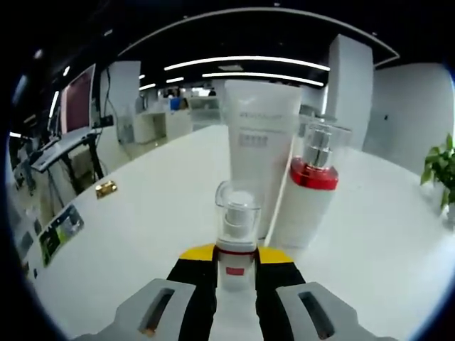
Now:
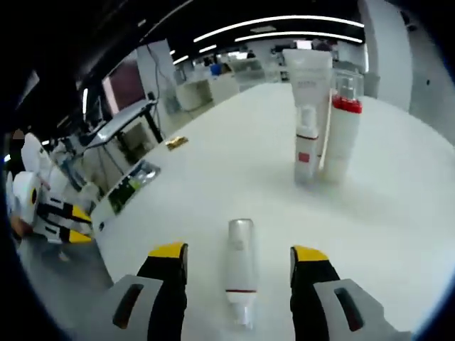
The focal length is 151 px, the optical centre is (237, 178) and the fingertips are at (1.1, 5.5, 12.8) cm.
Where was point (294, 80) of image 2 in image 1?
[235, 132]
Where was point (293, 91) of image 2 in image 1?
[230, 148]
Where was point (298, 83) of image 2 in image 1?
[239, 137]
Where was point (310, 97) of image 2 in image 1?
[257, 161]
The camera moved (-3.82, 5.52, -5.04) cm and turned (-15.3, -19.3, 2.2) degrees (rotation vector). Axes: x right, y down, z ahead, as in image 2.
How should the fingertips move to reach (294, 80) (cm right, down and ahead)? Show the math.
In image 1: (235, 132)
Lens distortion: too large to triangulate
Estimated depth ≈ 14.5 cm
Right of the camera ≈ 7.0 cm
Down from the camera ≈ -11.8 cm
Offset = (right, down, depth) - fingertips = (7.0, -11.8, 14.5) - (1.1, 5.5, 12.8) = (5.9, -17.3, 1.7) cm
Between the fingers? no
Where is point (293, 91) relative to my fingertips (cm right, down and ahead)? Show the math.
In image 1: (230, 148)
Lens distortion: too large to triangulate
Estimated depth ≈ 15.9 cm
Right of the camera ≈ 7.1 cm
Down from the camera ≈ -11.0 cm
Offset = (right, down, depth) - fingertips = (7.1, -11.0, 15.9) - (1.1, 5.5, 12.8) = (6.0, -16.5, 3.1) cm
Between the fingers? no
